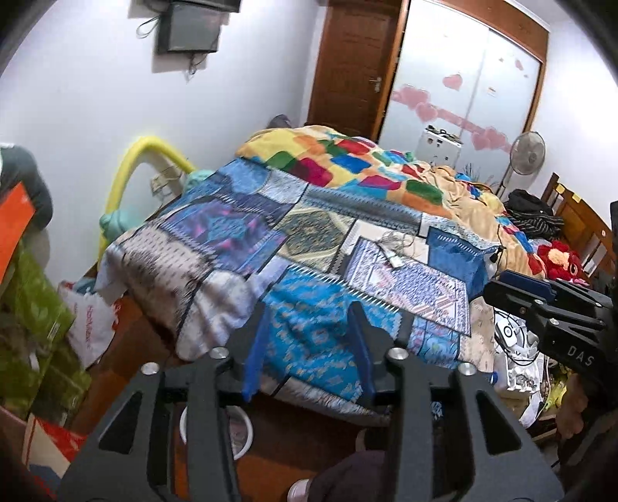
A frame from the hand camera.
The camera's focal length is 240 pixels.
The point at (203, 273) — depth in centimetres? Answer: 39.3 cm
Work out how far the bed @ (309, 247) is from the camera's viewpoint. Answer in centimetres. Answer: 53.9 cm
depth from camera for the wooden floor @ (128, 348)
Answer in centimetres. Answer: 65.6 cm
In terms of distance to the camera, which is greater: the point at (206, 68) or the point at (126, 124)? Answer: the point at (206, 68)
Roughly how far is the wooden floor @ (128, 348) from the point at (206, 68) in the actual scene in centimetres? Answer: 150.2 cm
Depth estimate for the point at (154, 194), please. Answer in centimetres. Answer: 108.9 cm
